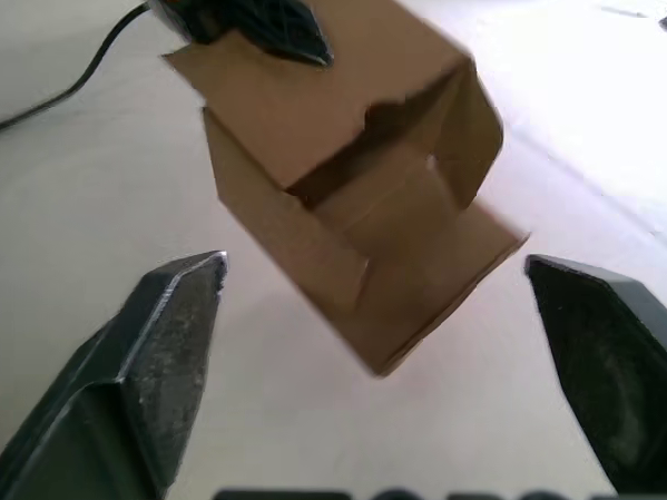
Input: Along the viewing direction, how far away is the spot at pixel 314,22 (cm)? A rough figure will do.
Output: 17 centimetres.
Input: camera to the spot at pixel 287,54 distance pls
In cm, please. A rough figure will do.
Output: 17 centimetres.
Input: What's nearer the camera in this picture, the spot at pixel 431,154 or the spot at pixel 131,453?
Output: The spot at pixel 131,453.
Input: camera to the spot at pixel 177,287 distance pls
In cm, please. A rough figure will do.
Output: 8 centimetres.
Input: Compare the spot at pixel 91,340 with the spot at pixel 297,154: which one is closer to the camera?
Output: The spot at pixel 91,340.
